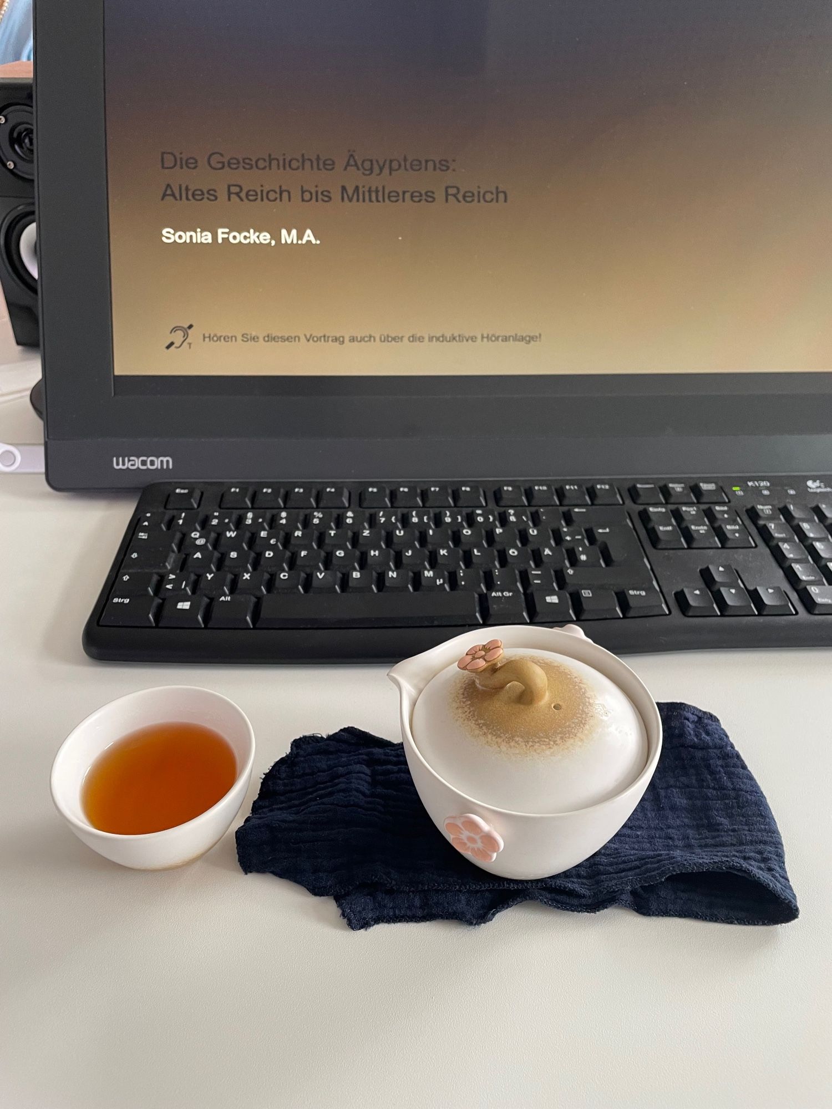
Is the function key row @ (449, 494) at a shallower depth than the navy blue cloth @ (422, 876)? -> No.
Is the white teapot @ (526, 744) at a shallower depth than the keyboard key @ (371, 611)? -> Yes.
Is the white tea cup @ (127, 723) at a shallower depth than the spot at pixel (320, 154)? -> Yes.
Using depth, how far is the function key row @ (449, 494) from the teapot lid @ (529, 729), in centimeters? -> 26.1
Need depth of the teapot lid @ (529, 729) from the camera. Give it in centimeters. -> 45.5
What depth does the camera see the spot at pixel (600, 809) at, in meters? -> 0.437
